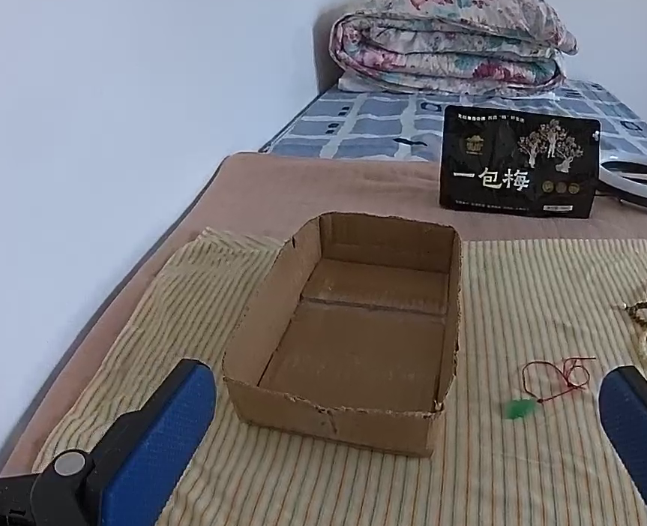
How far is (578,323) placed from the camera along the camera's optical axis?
423mm

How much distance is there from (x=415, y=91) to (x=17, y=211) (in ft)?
3.856

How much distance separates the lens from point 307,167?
0.804m

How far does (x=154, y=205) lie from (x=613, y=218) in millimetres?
682

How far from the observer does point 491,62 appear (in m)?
1.216

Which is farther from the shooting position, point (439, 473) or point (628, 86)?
point (628, 86)

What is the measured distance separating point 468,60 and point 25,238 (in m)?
1.245

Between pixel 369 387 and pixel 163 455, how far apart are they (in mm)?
315

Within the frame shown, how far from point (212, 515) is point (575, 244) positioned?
525mm

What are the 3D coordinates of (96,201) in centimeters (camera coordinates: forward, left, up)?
(50.4, 27.6, 6.8)

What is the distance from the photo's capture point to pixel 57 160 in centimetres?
42.9

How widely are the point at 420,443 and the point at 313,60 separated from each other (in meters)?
1.227

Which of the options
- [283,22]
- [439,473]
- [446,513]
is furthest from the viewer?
[283,22]

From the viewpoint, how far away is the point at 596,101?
1.257 m

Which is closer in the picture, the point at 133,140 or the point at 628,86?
the point at 133,140

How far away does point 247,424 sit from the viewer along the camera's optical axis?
1.213ft

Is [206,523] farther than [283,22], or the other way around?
[283,22]

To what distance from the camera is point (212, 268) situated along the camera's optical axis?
0.556 meters

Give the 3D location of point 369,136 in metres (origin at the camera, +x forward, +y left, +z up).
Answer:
(0.979, -0.096, 0.274)

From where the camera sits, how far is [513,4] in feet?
3.597

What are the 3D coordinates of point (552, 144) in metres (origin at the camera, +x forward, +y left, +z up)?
(0.583, -0.322, 0.168)

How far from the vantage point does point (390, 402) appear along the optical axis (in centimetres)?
37.3

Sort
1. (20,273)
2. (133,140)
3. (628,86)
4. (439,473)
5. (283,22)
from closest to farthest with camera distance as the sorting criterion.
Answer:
(439,473) → (20,273) → (133,140) → (283,22) → (628,86)
